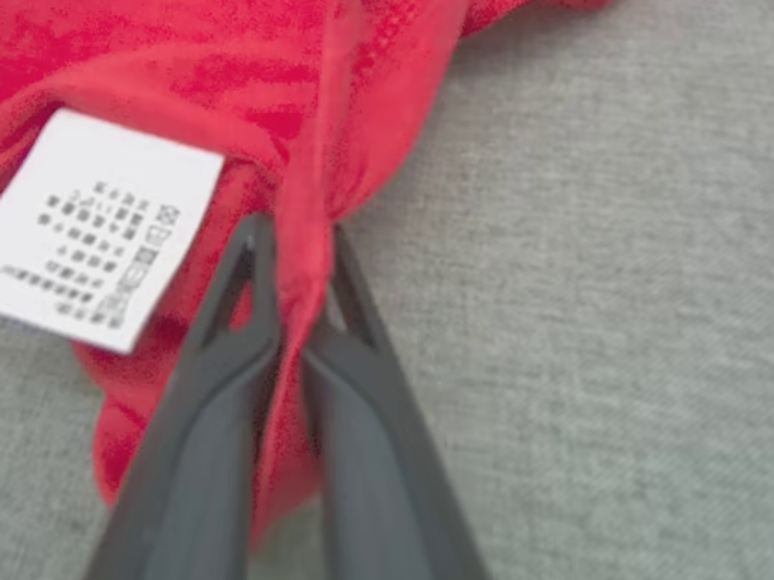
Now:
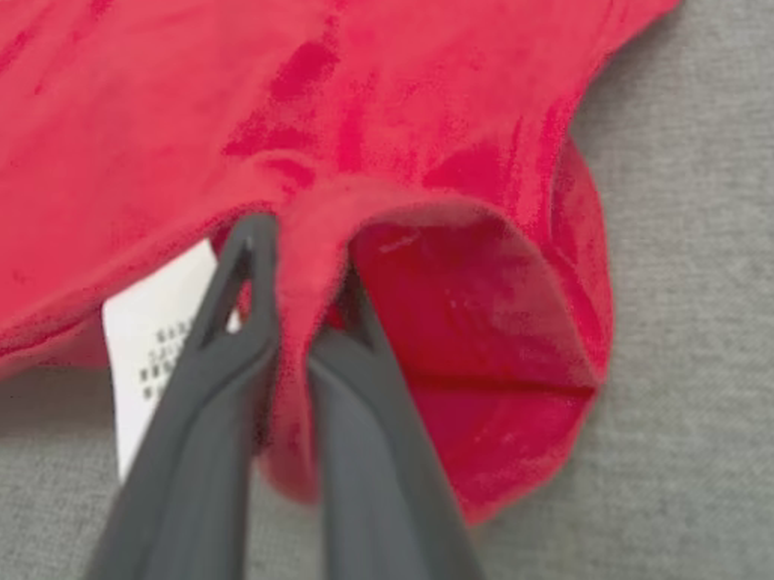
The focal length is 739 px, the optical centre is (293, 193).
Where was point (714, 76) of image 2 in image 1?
[695, 22]
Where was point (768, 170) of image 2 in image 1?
[757, 126]
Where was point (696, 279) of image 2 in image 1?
[680, 228]
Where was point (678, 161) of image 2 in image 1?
[658, 100]
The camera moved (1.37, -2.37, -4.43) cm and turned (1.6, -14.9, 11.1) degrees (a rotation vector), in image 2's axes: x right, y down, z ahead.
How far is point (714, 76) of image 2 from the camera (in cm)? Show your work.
In image 1: (695, 22)
Lens distortion: small
Corrected for the turn = (695, 22) rotated by (-1.6, 14.9, -11.1) degrees = (935, -97)
Shift in x = 935 - 714 = 221 px
Pixels from centre = 935 - 293 = 642 px
Depth = (focal length * move right - pixels from centre * move ahead) / shift = (739 * 1.37 - 642 * (-4.43)) / 221 = (1012.43 - (-2844.06)) / 221 = 3856.49 / 221 = 17.5 cm
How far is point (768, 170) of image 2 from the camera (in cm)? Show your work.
In image 1: (757, 126)
Lens distortion: small
Corrected for the turn = (757, 126) rotated by (-1.6, 14.9, -11.1) degrees = (1054, 4)
Shift in x = 1054 - 768 = 286 px
Pixels from centre = 1054 - 293 = 761 px
Depth = (focal length * move right - pixels from centre * move ahead) / shift = (739 * 1.37 - 761 * (-4.43)) / 286 = (1012.43 - (-3371.23)) / 286 = 4383.66 / 286 = 15.3 cm
